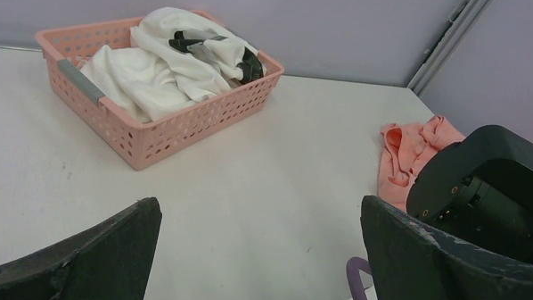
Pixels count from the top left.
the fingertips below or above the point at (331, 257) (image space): Above.
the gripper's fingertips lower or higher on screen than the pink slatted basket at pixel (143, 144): Lower.
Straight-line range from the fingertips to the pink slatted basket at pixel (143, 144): 285 mm.
